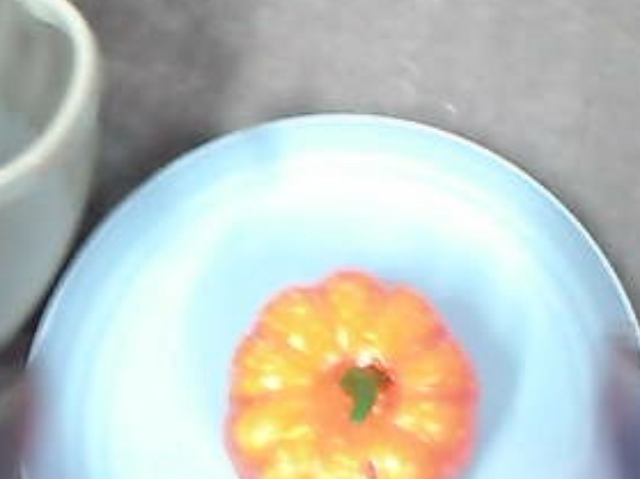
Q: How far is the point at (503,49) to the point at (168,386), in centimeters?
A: 18.1 centimeters.
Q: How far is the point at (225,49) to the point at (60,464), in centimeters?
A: 17.1 centimeters.
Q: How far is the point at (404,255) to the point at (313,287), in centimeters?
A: 6.4 centimeters.
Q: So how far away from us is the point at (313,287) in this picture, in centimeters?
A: 31.4 centimeters.
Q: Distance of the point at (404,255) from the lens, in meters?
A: 0.368 meters.
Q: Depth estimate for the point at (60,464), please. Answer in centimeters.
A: 33.8 centimeters.
